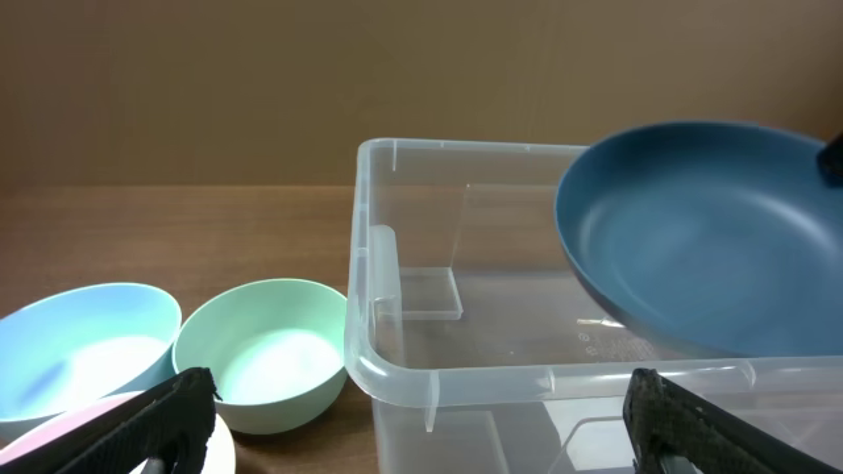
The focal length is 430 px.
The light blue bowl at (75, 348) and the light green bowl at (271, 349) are 14 cm apart.
